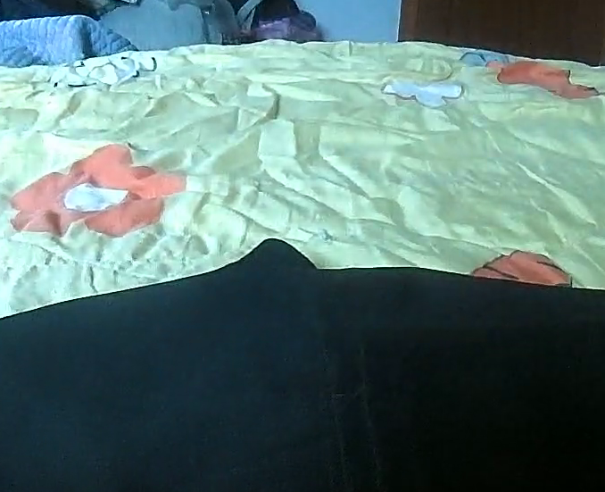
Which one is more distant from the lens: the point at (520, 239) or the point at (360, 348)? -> The point at (520, 239).
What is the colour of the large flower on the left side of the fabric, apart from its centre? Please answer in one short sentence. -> The flower is orange.
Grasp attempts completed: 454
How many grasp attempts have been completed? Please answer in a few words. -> 454 grasp attempts
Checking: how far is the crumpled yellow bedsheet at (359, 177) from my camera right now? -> 13.8 inches.
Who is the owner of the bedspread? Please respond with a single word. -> Unknown
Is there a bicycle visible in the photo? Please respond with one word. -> No
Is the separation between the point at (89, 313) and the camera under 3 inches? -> No.
